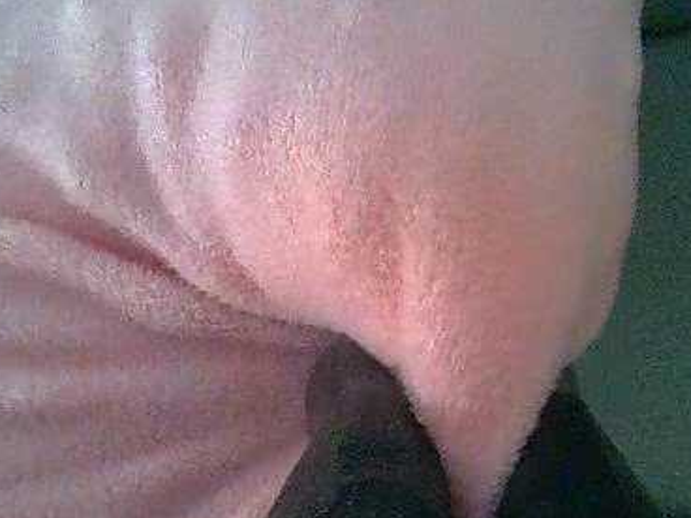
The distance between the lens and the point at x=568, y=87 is 8.1 centimetres.
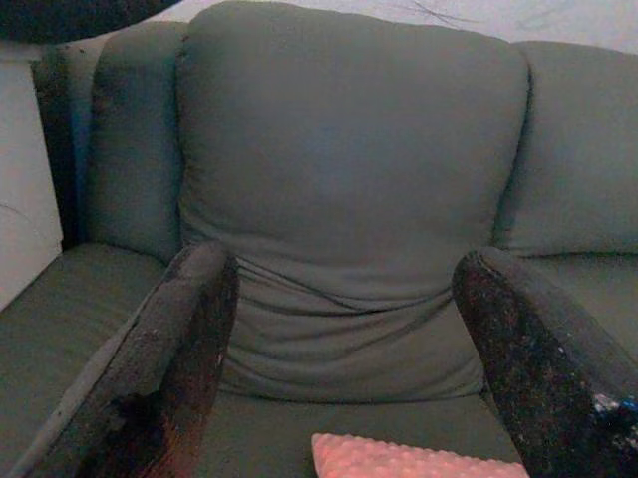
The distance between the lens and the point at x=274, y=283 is 56.7 centimetres.
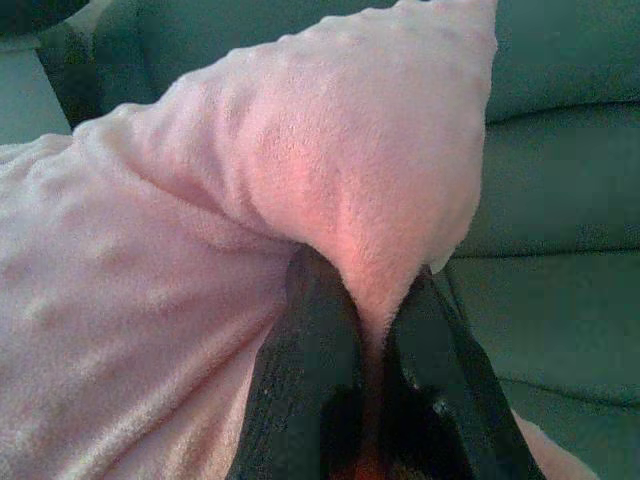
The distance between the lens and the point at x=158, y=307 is 9.1 centimetres.
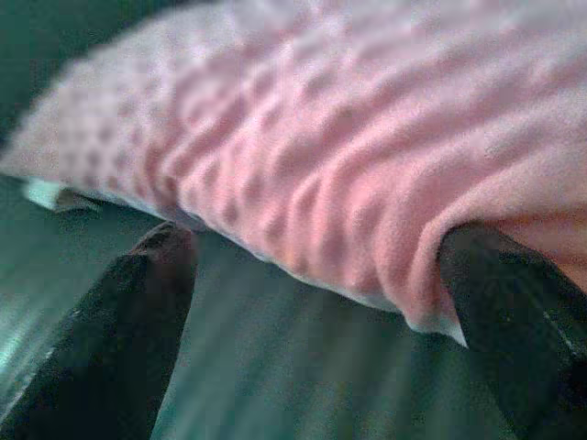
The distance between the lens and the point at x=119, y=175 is 20.7 centimetres.
